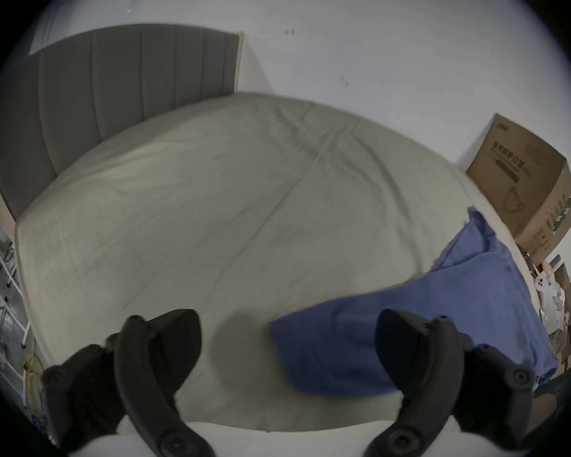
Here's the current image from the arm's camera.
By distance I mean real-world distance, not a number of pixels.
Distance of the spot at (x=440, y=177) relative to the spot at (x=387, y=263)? approx. 53.4 cm
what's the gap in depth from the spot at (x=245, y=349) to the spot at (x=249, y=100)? approx. 61.9 cm
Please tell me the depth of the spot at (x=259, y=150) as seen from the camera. approx. 31.5 cm
